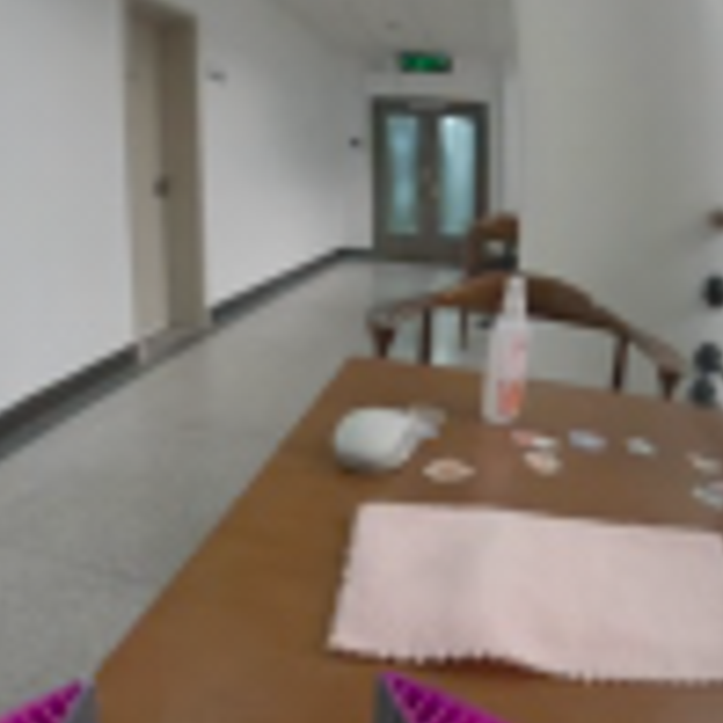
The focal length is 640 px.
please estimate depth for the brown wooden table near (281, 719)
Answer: 0.27 metres
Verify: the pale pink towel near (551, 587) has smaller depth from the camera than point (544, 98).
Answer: Yep
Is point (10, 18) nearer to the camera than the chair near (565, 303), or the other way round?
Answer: The chair near (565, 303)
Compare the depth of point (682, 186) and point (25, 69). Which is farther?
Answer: Point (25, 69)
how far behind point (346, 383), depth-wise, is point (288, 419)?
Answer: 1.91 metres
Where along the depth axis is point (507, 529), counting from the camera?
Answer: 0.44 metres
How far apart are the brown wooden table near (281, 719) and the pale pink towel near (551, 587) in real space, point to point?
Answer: 0.20 metres
